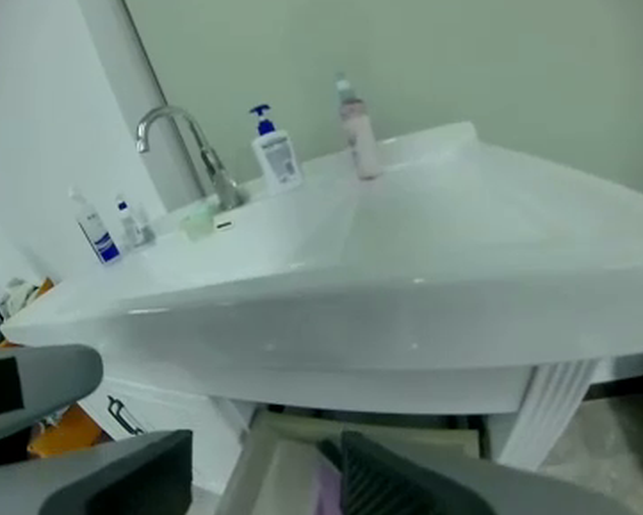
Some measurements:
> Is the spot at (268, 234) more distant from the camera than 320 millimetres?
yes
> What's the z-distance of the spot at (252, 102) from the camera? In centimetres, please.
roughly 68.2 centimetres
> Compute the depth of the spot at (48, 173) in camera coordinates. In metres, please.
roughly 0.699 metres
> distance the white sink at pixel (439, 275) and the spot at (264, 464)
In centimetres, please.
roughly 31.2 centimetres
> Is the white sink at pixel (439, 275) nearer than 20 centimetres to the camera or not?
yes
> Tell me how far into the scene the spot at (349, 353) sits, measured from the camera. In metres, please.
roughly 0.119 metres
